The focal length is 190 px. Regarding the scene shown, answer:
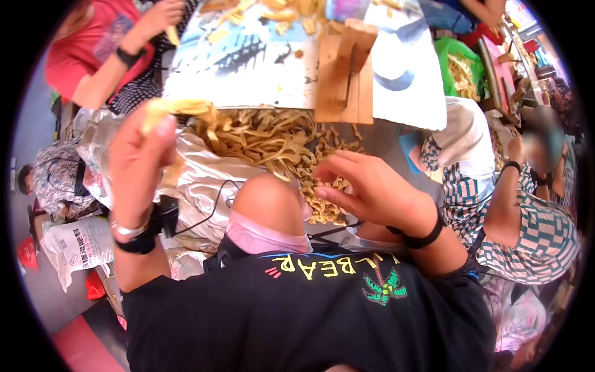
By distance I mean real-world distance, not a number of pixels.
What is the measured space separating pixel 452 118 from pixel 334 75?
356 millimetres

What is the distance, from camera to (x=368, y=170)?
20.2 centimetres

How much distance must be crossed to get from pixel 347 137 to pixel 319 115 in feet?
1.742

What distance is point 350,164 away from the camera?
211 millimetres

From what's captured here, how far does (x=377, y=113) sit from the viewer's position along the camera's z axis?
0.283 meters

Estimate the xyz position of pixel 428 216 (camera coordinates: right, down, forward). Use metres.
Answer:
(0.160, 0.032, 0.197)

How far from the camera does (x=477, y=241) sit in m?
0.385

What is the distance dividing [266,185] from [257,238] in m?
0.099

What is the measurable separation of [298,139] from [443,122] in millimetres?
524

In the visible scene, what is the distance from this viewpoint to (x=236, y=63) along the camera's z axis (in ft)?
0.918

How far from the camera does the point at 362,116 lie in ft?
0.833

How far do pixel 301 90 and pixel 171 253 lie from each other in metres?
0.718

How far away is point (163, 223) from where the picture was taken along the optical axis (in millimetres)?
208

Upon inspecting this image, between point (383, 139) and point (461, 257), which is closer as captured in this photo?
point (461, 257)

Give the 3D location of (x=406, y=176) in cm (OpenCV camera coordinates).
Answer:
(48.5, -7.1, 76.9)

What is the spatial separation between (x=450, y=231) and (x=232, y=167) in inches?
23.94

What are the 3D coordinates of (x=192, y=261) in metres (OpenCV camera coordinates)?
(-0.402, 0.258, 0.587)

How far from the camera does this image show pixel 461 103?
1.043 feet

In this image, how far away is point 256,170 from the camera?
2.104 ft

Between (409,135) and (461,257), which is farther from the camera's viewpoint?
(409,135)
